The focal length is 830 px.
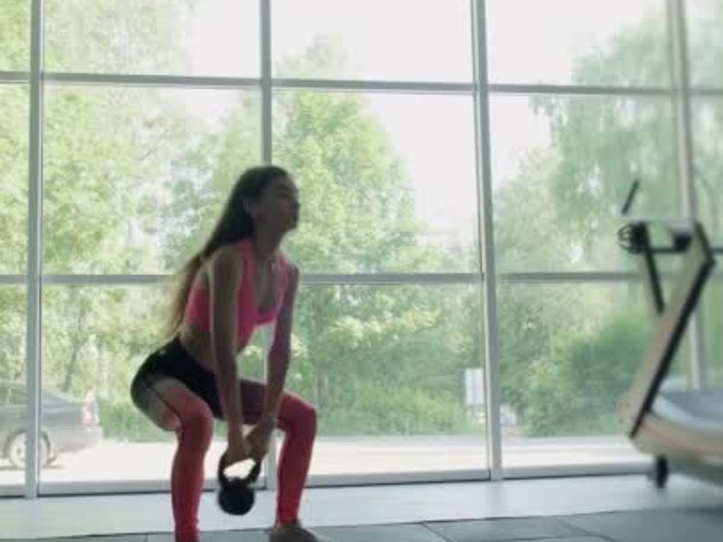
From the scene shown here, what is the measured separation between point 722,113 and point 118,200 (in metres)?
3.08

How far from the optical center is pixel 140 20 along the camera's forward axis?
183 inches

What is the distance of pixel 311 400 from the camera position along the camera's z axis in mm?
4531

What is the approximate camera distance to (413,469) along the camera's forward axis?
14.8 feet

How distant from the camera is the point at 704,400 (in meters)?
3.71

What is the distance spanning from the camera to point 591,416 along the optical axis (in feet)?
14.9

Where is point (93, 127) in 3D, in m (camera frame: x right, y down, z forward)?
(-1.47, -0.79, 4.52)

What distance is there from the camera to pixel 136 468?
4.33m

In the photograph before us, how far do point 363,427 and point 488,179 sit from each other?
1564 mm

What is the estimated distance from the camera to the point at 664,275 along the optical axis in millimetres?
4145

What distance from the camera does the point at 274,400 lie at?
234 centimetres

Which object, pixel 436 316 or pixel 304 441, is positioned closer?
pixel 304 441

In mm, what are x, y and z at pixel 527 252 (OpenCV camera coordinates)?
(950, -107, 4736)

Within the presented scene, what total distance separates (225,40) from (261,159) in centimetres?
73

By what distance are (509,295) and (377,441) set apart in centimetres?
111

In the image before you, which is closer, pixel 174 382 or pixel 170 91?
pixel 174 382

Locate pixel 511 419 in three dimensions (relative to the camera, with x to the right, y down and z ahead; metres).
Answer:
(0.84, 0.83, 4.61)

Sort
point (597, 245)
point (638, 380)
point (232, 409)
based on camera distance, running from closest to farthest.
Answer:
point (232, 409), point (638, 380), point (597, 245)

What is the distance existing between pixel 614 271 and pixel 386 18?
2.00m

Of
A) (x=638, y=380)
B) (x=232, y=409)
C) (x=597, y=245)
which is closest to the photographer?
(x=232, y=409)

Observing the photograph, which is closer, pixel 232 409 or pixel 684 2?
pixel 232 409

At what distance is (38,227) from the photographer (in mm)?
4343

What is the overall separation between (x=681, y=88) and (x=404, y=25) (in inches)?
63.0
